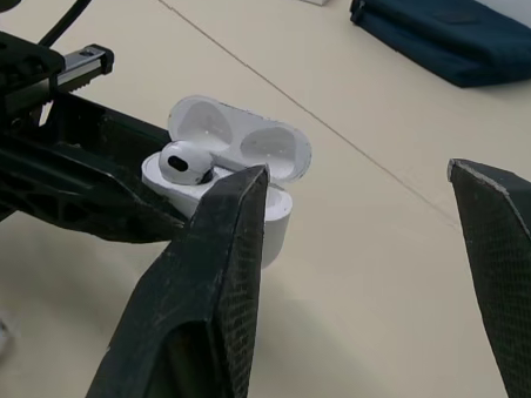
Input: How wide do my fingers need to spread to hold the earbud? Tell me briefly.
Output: Maybe 17 millimetres.
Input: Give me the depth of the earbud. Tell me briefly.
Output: The earbud sits about 145 millimetres away.
